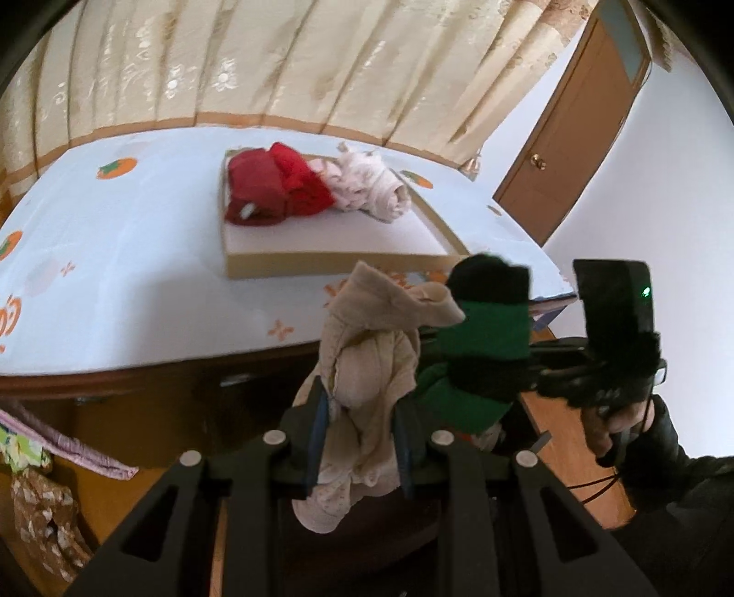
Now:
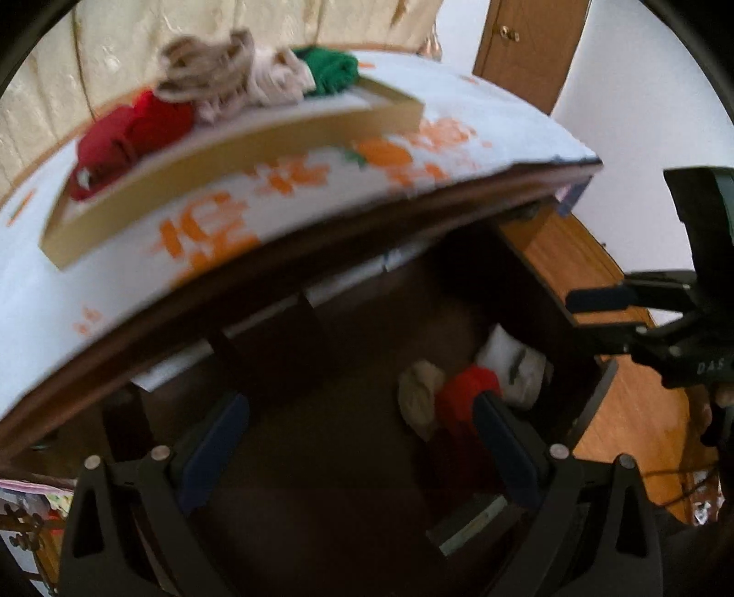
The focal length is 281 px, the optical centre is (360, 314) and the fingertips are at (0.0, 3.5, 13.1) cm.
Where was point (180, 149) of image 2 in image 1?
[325, 230]
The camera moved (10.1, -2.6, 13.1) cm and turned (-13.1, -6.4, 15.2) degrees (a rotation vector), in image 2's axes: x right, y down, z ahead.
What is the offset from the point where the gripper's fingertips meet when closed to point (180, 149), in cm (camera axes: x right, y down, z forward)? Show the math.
Same point in image 1: (325, 230)
Lens distortion: too large to triangulate
Depth ≈ 17.1 cm
Right of the camera ≈ -15.1 cm
Down from the camera ≈ -13.9 cm
From the fingertips = (right, down, depth) - fingertips = (-15.1, -13.9, 17.1) - (0.0, 3.5, 13.1) = (-15.1, -17.4, 4.0) cm
Between the fingers? no
